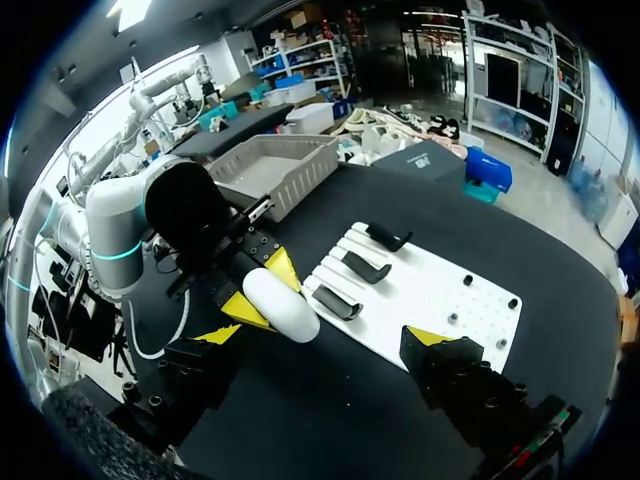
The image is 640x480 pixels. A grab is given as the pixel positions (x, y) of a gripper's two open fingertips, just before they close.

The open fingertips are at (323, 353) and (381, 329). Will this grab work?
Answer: No

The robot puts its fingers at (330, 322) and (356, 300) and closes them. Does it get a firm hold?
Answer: Yes

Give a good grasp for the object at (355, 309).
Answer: [[328, 322], [348, 294]]

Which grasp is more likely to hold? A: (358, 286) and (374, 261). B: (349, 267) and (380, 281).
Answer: A

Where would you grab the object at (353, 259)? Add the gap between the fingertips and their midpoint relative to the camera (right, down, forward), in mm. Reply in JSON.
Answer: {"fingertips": [[356, 285], [373, 261]], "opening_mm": 43, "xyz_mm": [55, 29, 278]}

